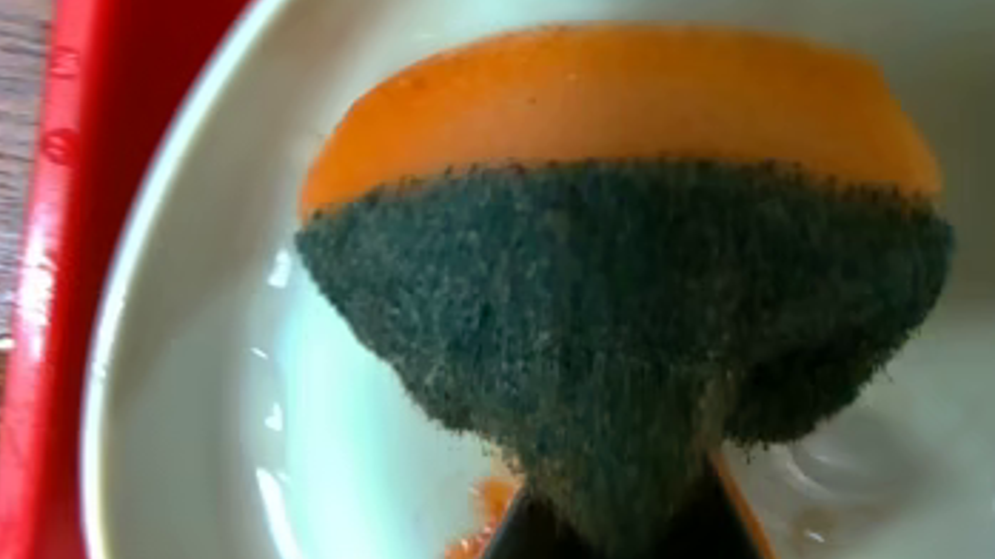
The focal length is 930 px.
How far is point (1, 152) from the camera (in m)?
0.098
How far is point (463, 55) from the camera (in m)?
0.093
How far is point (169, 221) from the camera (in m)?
0.094
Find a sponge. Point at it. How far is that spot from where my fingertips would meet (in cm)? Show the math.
Where the fingertips would meet: at (619, 498), depth ≈ 9.5 cm
Sponge: at (622, 238), depth ≈ 7.5 cm
Forward = object depth - fingertip depth = 7.5 - 9.5 = -2.0 cm
Right of the fingertips ≈ 0.1 cm
Down from the fingertips ≈ -2.8 cm
Straight-line distance = sqrt(forward^2 + right^2 + down^2) = sqrt((-2.0)^2 + 0.1^2 + (-2.8)^2) = 3.4 cm
